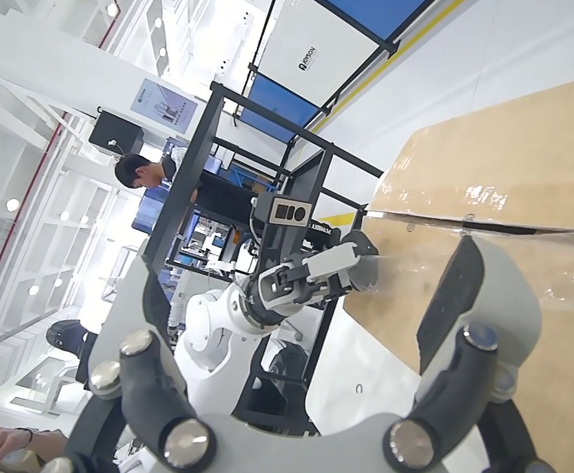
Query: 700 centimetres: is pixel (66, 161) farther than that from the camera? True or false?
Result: false
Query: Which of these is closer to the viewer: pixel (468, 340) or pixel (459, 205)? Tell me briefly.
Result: Going with pixel (468, 340).
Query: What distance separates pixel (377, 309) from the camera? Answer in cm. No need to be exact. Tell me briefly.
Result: The depth is 30 centimetres.
